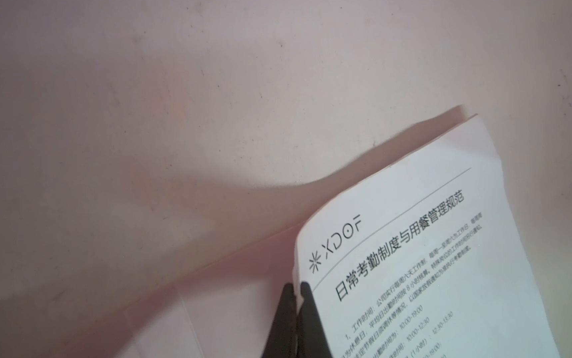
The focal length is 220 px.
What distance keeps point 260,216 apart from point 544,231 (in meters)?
0.264

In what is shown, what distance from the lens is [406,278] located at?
0.475ft

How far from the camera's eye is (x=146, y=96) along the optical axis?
105 millimetres

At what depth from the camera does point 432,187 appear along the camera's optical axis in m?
0.152

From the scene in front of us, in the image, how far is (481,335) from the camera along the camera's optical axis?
0.543 feet

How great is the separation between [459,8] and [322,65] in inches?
5.71

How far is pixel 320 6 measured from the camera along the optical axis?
13.3 cm

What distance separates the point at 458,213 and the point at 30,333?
0.780 feet

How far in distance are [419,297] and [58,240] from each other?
0.195 metres

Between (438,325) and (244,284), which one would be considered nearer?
(244,284)

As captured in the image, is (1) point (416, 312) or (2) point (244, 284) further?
(1) point (416, 312)

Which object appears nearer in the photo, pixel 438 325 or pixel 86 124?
pixel 86 124

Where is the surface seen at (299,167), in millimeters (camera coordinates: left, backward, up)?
(-8, -126, 6)

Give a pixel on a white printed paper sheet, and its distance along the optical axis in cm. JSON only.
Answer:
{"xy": [421, 269], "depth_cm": 14.9}

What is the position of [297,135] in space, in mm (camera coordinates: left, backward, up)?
(-7, -126, 23)

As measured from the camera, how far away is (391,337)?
140mm

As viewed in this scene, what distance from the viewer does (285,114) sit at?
124mm

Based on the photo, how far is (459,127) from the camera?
166 mm
